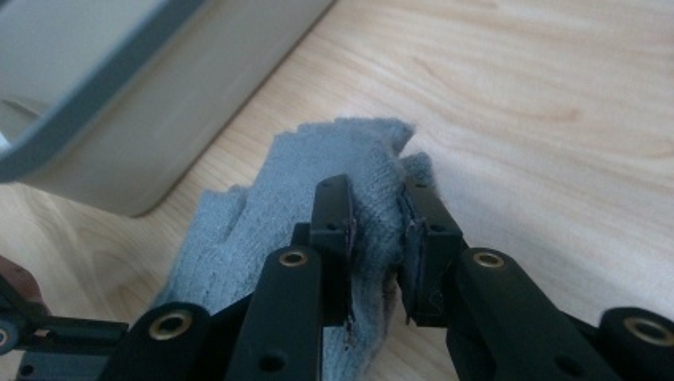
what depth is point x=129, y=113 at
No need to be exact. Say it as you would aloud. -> eighteen centimetres
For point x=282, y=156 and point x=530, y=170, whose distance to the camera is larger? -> point x=530, y=170
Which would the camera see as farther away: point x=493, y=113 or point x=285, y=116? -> point x=285, y=116
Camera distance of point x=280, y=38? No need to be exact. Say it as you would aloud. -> twenty-four centimetres
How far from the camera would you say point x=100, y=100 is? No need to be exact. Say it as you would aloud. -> seventeen centimetres
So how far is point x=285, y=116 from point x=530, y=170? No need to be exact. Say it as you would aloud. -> fifteen centimetres
